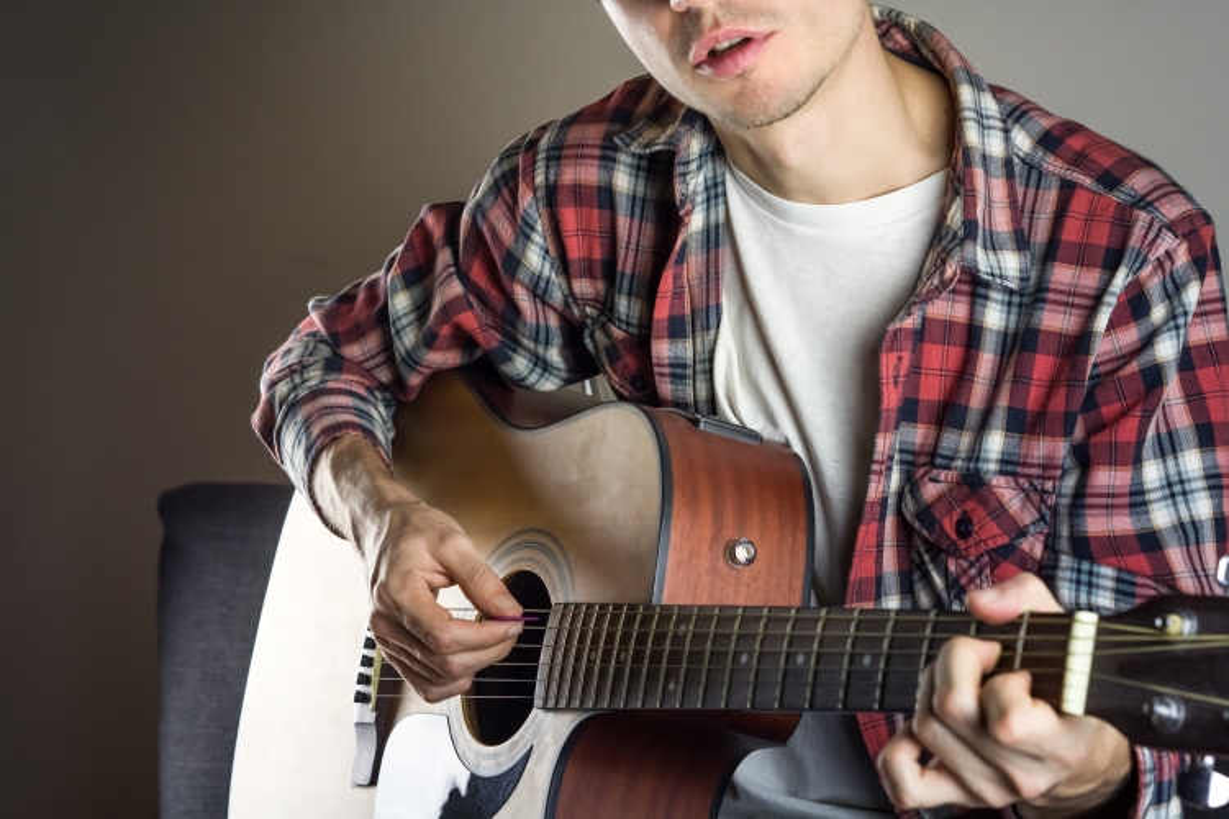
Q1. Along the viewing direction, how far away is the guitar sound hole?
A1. 44.9 inches

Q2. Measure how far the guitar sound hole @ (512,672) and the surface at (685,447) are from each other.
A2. 6.8 inches

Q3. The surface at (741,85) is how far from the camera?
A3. 44.8 inches

